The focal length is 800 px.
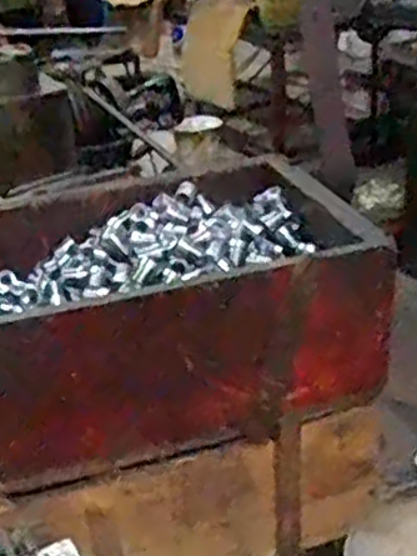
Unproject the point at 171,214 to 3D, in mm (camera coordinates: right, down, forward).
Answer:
(-36, -62, 777)

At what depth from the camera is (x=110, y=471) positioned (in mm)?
654

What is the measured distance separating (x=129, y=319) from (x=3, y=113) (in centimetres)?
87.5

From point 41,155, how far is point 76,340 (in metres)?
0.87

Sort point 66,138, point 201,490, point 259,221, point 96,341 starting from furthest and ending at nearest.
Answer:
1. point 66,138
2. point 259,221
3. point 201,490
4. point 96,341

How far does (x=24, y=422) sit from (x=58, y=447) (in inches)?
1.52

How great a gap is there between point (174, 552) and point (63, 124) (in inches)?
34.57

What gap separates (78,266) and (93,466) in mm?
172

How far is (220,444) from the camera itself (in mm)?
675

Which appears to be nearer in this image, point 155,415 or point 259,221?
point 155,415

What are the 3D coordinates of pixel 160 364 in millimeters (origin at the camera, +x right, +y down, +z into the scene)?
(-38, 68, 626)

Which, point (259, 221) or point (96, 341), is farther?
point (259, 221)

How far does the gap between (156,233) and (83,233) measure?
0.09 m

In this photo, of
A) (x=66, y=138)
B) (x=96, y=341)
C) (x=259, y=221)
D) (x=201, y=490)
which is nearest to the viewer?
(x=96, y=341)

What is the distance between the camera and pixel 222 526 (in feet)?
2.34

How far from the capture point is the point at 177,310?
0.61m

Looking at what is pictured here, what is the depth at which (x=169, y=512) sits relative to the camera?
2.264 feet

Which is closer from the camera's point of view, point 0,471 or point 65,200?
point 0,471

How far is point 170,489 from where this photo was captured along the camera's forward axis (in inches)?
26.75

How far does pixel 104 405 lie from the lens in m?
0.63

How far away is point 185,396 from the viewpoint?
0.65 metres

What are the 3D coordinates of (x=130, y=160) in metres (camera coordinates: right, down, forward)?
(-0.139, -0.206, 1.409)

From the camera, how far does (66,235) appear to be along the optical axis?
0.78 m
